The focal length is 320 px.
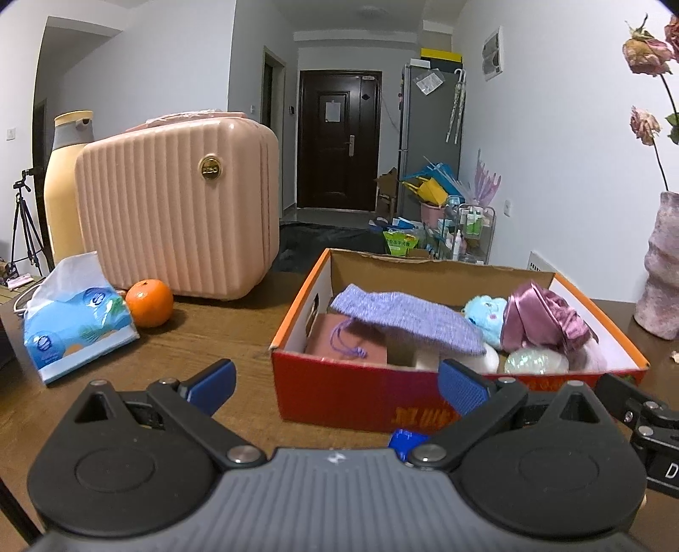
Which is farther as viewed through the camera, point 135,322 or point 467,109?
point 467,109

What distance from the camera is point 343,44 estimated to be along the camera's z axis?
357.9cm

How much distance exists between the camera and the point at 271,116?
11.630 ft

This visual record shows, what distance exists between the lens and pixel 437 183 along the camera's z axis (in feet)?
7.784

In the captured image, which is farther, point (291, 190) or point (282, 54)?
point (291, 190)

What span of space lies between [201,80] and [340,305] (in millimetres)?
2753

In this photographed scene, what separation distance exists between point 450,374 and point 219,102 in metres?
2.754

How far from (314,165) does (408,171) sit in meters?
2.139

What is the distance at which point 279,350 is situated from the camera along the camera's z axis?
0.205m

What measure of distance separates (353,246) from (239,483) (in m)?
1.135

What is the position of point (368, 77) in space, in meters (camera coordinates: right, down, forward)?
(0.444, -2.912, 3.808)

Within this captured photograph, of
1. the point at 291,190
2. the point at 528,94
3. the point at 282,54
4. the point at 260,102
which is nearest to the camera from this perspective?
the point at 528,94

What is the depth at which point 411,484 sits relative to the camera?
0.163ft

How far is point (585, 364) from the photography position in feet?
0.707

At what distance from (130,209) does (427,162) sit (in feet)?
8.914

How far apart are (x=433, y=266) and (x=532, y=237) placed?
3.932 ft

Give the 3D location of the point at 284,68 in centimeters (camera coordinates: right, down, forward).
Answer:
(-66.8, -273.4, 332.2)

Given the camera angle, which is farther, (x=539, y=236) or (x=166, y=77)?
(x=166, y=77)

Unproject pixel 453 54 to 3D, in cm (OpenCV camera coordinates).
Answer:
(109.2, -215.9, 227.3)

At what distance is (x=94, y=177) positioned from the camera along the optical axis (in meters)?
0.329

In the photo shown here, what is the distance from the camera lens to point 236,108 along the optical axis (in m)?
2.366

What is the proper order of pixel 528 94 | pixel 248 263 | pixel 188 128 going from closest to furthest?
pixel 188 128 < pixel 248 263 < pixel 528 94

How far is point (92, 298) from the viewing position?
277 mm
